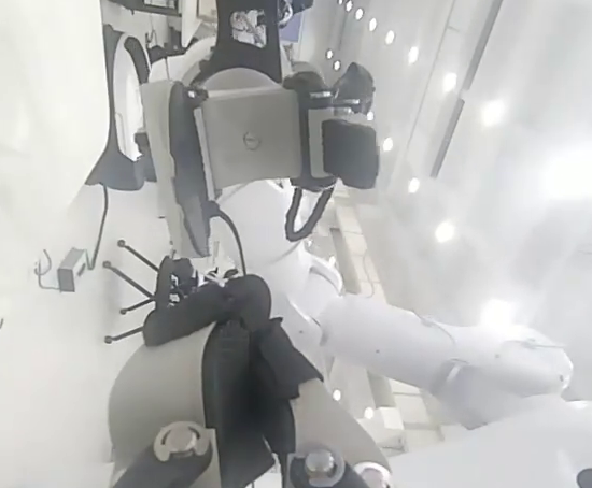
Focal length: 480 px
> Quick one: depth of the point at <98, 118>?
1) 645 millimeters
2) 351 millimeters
1
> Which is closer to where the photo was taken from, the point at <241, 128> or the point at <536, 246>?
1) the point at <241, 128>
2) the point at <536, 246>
1
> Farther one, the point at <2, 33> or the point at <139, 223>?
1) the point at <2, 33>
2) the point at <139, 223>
2
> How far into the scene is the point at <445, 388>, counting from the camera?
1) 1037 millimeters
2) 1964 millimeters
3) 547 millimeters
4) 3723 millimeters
3
